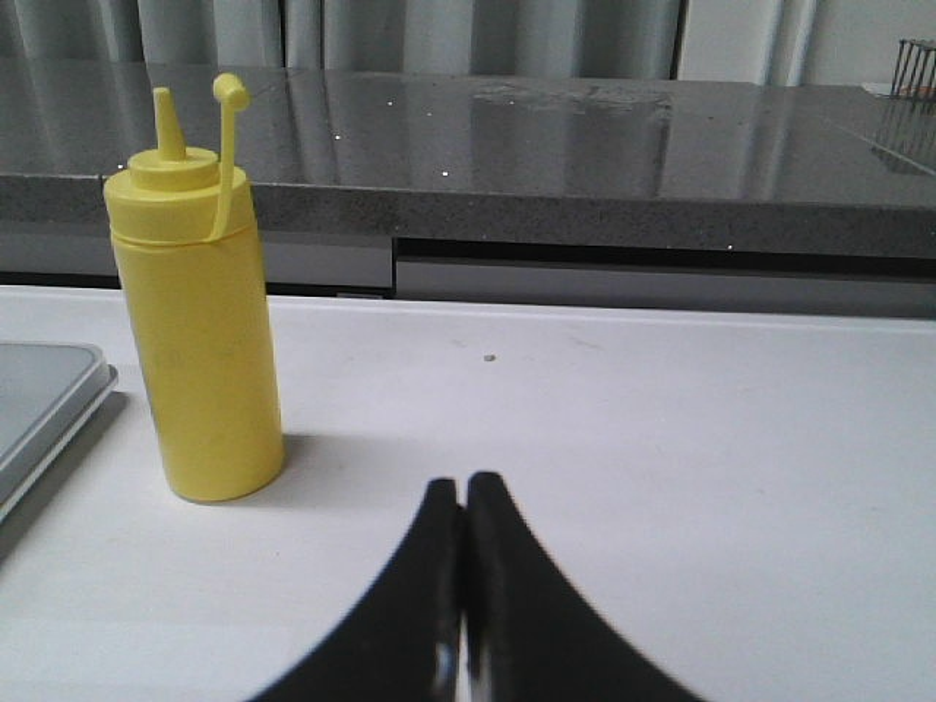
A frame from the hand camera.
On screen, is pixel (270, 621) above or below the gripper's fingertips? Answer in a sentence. In the 2D image, pixel (270, 621) is below the gripper's fingertips.
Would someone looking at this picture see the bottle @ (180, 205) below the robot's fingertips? No.
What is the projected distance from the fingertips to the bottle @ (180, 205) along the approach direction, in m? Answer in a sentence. Along the gripper's pointing direction, the bottle @ (180, 205) lies ahead of the fingertips by 0.201 m.
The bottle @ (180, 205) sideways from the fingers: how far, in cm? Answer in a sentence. Taken left-right from the claw, the bottle @ (180, 205) is located 12.2 cm left.
